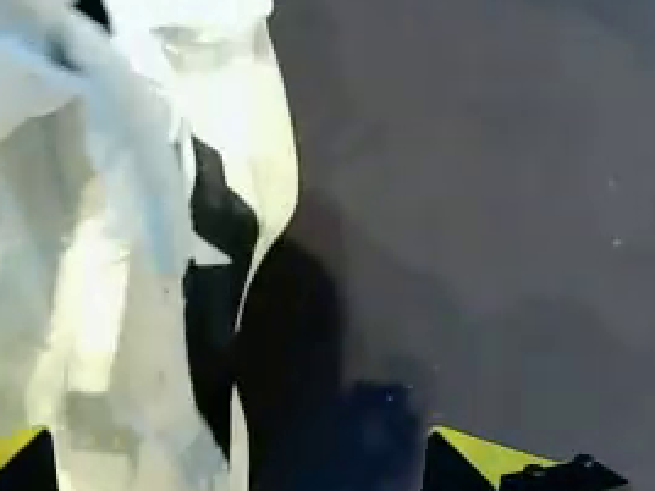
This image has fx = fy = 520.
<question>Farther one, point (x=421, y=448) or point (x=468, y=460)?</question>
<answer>point (x=421, y=448)</answer>
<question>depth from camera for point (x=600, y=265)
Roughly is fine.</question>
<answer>around 22 centimetres</answer>
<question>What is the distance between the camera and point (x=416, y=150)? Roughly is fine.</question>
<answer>around 21 centimetres</answer>
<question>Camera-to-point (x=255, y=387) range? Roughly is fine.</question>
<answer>around 20 centimetres</answer>
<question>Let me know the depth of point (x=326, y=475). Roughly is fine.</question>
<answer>around 20 centimetres</answer>
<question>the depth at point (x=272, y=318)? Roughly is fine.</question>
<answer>around 20 centimetres</answer>
